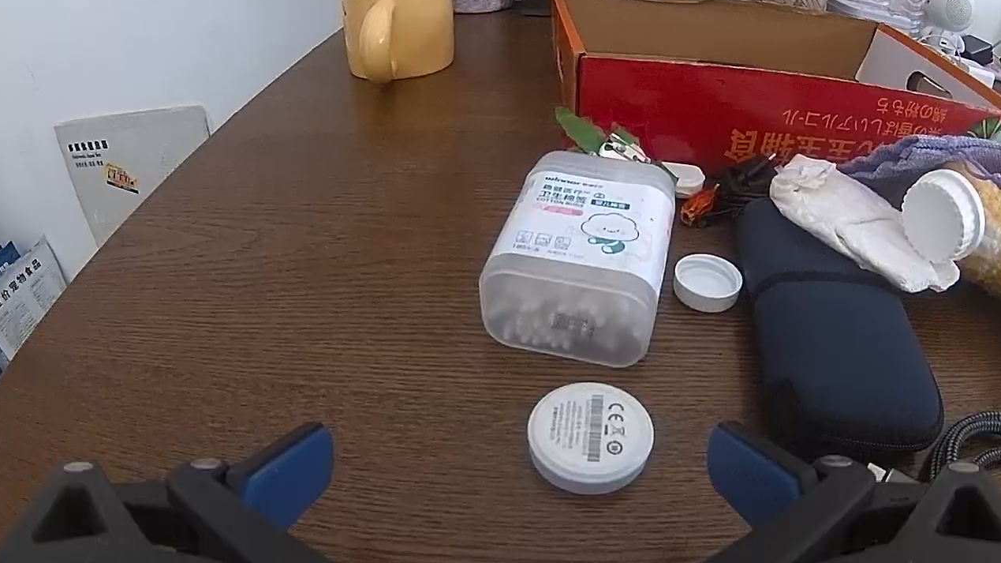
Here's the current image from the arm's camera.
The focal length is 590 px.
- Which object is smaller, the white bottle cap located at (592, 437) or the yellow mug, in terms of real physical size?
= white bottle cap
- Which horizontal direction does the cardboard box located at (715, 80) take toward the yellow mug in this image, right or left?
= left
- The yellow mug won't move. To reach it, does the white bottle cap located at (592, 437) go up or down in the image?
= up
